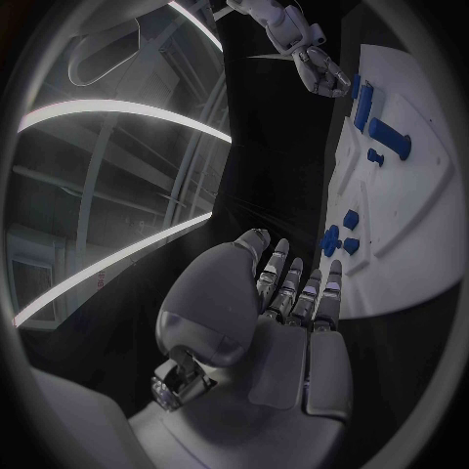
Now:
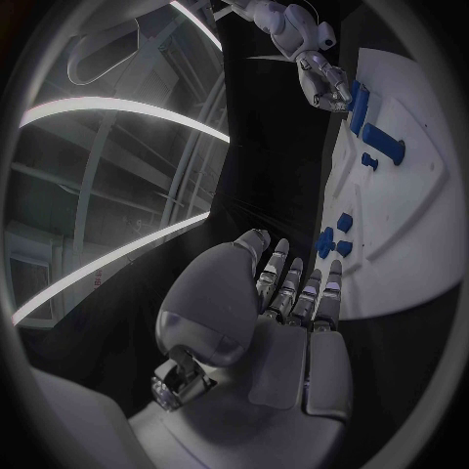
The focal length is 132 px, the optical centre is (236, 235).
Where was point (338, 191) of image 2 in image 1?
[343, 189]
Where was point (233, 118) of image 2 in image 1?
[233, 118]
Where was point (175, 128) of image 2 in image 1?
[176, 129]
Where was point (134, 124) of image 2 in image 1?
[135, 126]
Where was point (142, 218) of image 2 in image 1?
[144, 219]
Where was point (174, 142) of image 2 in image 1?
[176, 143]
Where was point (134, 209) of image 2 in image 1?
[136, 210]
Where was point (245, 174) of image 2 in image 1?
[247, 174]
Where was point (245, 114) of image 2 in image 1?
[247, 114]
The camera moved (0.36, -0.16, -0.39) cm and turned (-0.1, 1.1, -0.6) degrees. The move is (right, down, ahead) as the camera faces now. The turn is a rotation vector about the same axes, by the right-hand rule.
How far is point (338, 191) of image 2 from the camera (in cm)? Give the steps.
Same point in image 1: (343, 189)
Lens distortion: too large to triangulate
Estimated depth ≈ 22.0 cm
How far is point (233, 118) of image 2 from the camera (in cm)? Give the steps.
Same point in image 1: (233, 118)
Lens distortion: too large to triangulate
Estimated depth ≈ 134.1 cm
